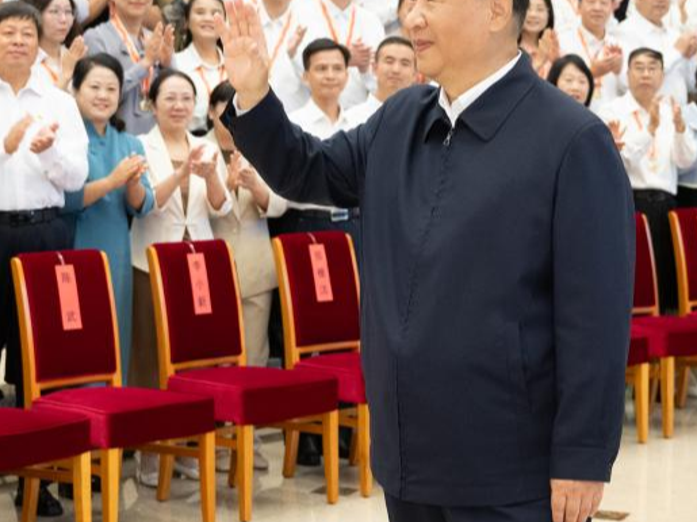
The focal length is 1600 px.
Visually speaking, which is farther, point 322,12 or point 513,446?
point 322,12

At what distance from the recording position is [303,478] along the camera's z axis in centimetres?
586

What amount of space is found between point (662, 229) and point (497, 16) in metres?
5.31

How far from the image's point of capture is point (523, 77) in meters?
2.23

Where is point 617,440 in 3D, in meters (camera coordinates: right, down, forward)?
(0.38, 0.25, 2.24)

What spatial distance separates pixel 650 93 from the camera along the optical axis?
7.38 meters

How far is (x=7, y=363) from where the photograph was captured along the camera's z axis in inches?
217

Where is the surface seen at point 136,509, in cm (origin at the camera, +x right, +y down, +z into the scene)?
(-71, 83, 534)

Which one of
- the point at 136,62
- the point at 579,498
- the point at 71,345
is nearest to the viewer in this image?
the point at 579,498

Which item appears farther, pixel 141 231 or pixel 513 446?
pixel 141 231

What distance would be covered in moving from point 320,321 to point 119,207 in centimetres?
84

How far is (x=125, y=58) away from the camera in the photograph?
21.2ft

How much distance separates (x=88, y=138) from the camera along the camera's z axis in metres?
5.74

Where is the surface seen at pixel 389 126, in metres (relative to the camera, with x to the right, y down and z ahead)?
(0.06, -0.20, 2.35)

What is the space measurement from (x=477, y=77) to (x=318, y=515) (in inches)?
127

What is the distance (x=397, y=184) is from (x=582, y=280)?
30 centimetres

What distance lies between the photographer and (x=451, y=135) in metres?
2.24

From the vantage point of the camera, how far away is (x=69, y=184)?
5420 millimetres

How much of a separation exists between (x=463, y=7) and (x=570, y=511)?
2.31 feet

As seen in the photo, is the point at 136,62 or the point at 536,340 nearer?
the point at 536,340

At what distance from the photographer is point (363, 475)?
560 centimetres

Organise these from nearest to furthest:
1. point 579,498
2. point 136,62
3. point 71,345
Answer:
point 579,498
point 71,345
point 136,62

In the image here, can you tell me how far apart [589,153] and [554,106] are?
10 centimetres
